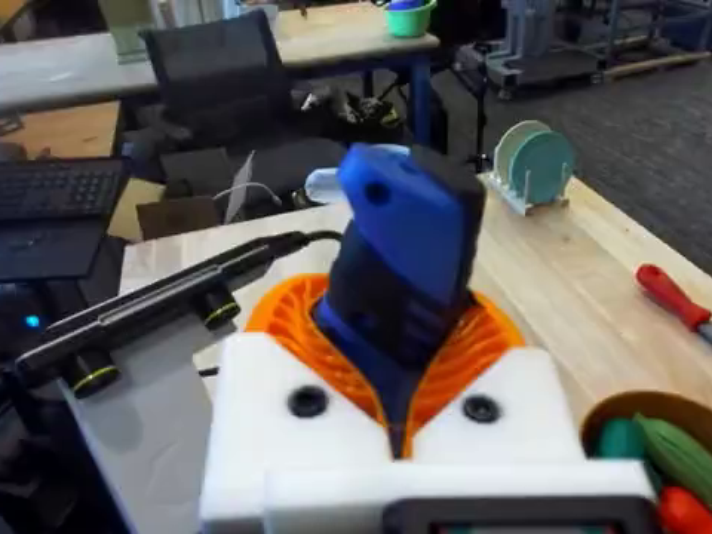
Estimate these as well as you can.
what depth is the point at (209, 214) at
about 1104 millimetres

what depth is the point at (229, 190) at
about 1190 millimetres

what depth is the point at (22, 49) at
about 2739 millimetres

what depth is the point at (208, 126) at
about 2114 millimetres

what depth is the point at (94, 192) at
about 991 millimetres

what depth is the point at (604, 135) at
about 3281 millimetres

